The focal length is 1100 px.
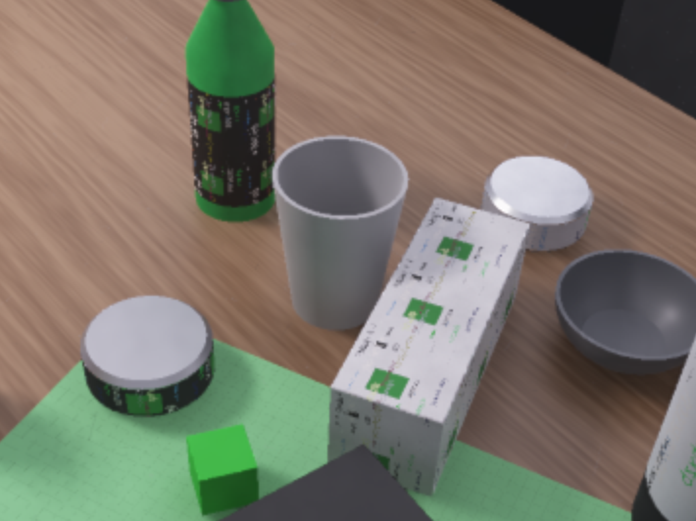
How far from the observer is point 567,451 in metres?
0.705

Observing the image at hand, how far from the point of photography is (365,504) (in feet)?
1.974

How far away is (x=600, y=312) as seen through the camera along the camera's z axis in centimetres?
80.0

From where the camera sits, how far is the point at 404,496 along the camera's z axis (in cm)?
60.7

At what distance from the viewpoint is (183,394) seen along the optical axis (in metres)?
0.705

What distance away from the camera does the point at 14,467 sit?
678 millimetres

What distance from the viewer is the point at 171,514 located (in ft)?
2.151

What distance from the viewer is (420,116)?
98.7 centimetres

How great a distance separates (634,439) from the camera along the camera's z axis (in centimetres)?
71.5
